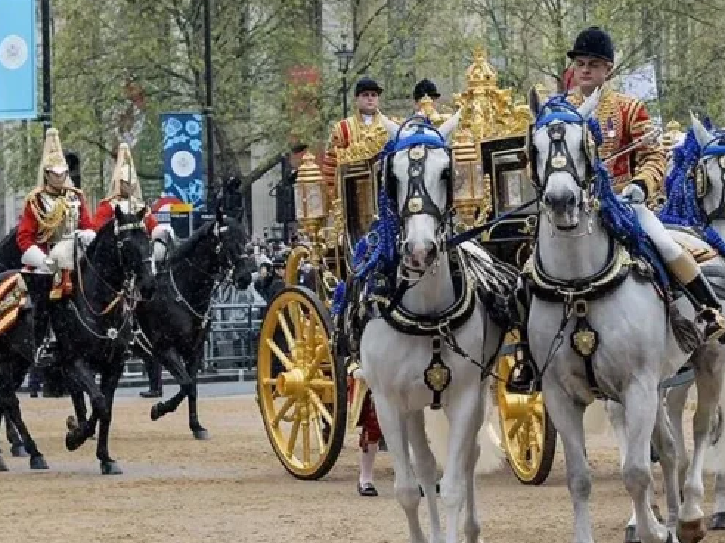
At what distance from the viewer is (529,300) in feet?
35.3

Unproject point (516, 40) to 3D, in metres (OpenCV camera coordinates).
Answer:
(3.53, -5.31, 50.64)

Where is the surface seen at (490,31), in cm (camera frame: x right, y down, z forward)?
(293, -547, 5028)

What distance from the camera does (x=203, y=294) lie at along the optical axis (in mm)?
22466

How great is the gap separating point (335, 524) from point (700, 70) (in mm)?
34639

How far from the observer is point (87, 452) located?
20.9 metres

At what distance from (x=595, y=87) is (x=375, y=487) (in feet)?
16.0

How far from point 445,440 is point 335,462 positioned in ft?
21.9

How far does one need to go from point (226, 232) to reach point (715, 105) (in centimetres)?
2579

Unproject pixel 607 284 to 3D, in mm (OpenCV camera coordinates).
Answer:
(1160, 59, 10413)

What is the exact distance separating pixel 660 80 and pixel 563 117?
37964mm

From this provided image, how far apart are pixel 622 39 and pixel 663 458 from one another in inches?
1457

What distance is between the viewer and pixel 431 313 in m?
10.5

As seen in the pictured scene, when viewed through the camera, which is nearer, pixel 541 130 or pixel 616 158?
pixel 541 130

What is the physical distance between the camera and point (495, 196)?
14486mm

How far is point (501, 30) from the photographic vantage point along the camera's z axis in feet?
163

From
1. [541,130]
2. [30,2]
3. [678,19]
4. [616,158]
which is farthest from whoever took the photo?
[678,19]

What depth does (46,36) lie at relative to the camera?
3697cm

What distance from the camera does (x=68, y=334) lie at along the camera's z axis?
61.7ft

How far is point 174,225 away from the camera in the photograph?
37.2 m

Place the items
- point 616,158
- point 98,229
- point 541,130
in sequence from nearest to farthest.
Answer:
point 541,130, point 616,158, point 98,229

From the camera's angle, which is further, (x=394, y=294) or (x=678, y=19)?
(x=678, y=19)
